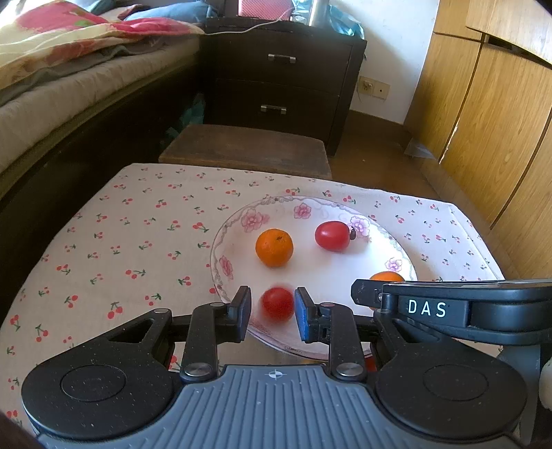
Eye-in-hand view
the surface at column 422, row 108 depth (from camera) - 104.0 cm
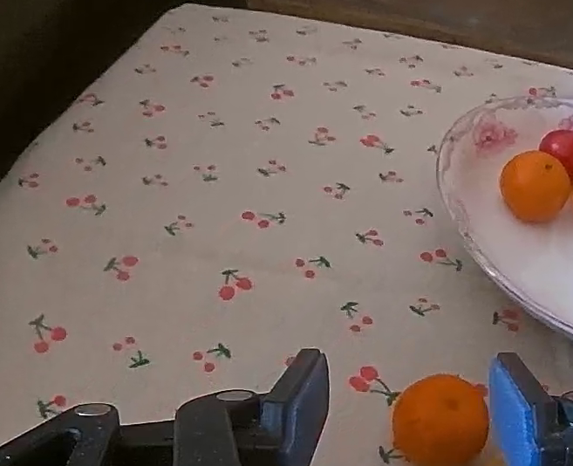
the surface at column 409, row 398 depth (from camera) - 20.9 cm
